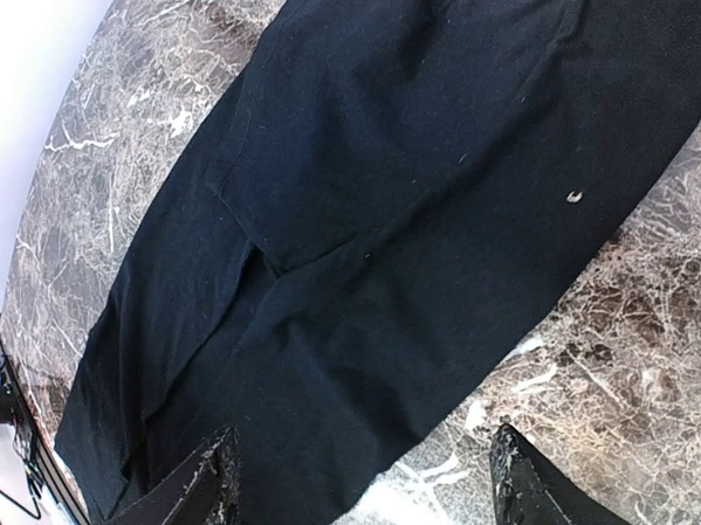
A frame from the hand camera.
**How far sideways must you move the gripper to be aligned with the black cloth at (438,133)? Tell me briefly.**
Roughly 3.9 cm to the right for the black cloth at (438,133).

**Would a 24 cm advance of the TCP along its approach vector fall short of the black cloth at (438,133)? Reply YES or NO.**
NO.

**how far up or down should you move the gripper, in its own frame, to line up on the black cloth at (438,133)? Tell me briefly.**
I'd say 5.2 cm up.

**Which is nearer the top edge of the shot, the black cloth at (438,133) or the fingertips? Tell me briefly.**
The black cloth at (438,133) is closer to the top edge than the fingertips.

